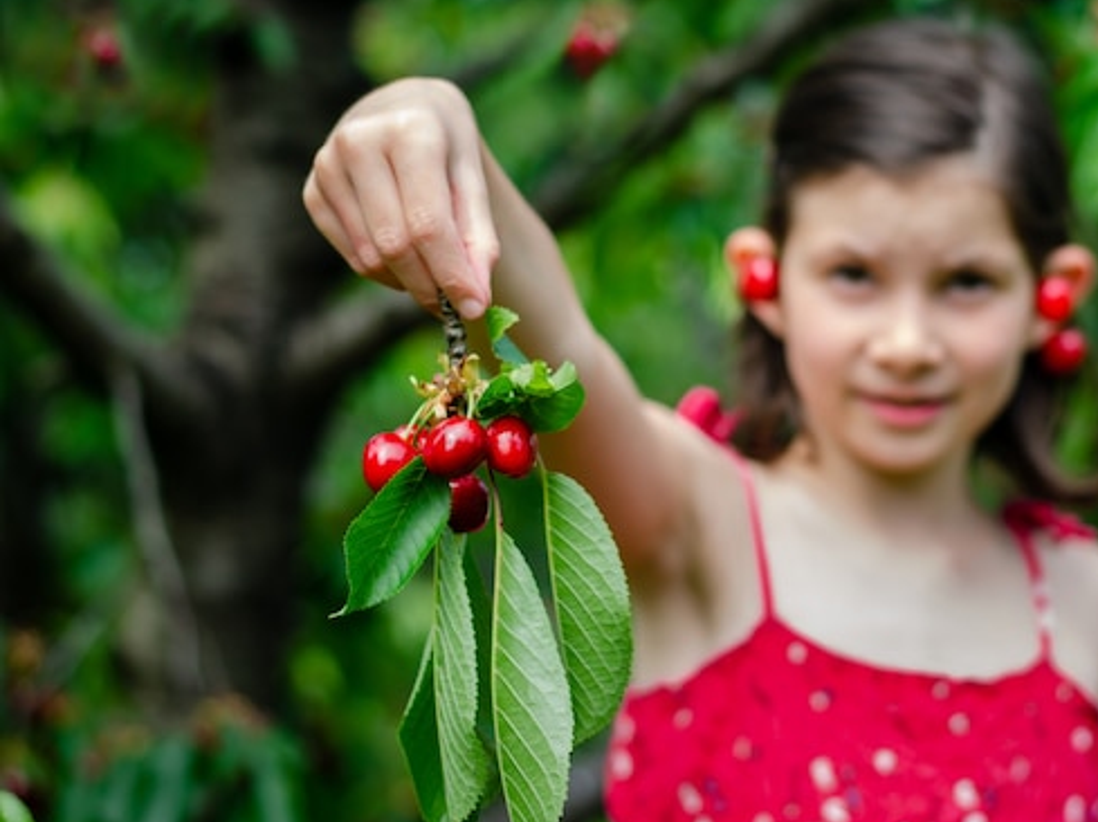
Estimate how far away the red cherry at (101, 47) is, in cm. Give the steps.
Endpoints: (103, 25), (104, 69)
Actual size ≈ 6.8 cm
Size in the image = √((104 − 103)² + (69 − 25)²) = 44 px
Focal length ≈ 1710 px
Distance = focal length × actual size ÷ size in the image = 1710 × 6.8 ÷ 44 = 264.3 cm
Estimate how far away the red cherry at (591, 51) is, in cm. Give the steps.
Endpoints: (599, 32), (575, 72)
Actual size ≈ 7.2 cm
Size in the image = √((599 − 575)² + (72 − 32)²) = 47 px
Distance = focal length × actual size ÷ size in the image = 1710 × 7.2 ÷ 47 = 262.0 cm
